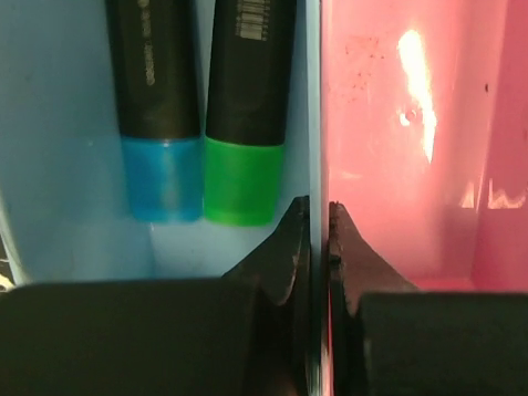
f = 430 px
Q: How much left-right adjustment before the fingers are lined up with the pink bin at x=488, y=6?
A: 6.3 cm right
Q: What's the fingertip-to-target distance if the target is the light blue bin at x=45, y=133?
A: 9.1 cm
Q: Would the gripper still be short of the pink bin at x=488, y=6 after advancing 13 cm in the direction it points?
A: nope
